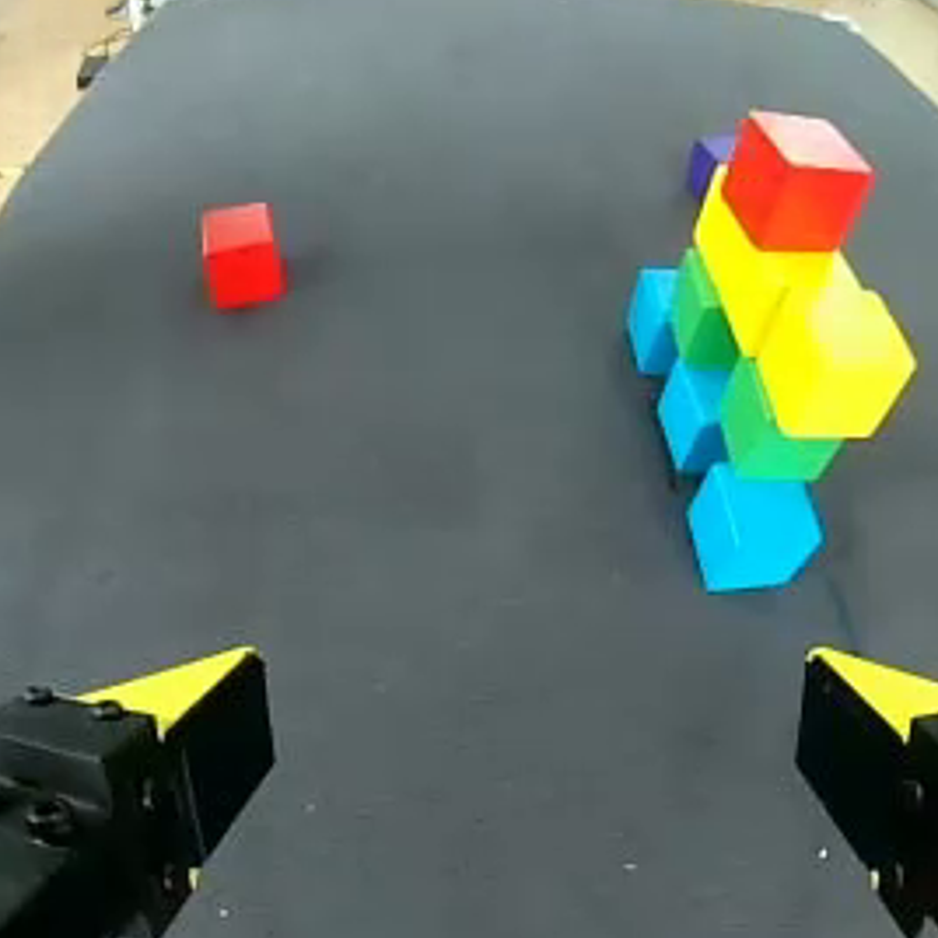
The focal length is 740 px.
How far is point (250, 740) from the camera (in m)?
0.093
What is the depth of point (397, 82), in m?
0.439
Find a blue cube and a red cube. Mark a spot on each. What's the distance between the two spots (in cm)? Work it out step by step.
Blue cube: pixel (754, 530), depth ≈ 21.4 cm
Red cube: pixel (799, 180), depth ≈ 18.7 cm
Gap across the image ≈ 9.9 cm
Depth gap = 21.4 - 18.7 = 2.7 cm
Total distance = √(gap across the image² + depth gap²) = √(9.9² + 2.7²) = 10.3 cm
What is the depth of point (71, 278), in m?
0.288
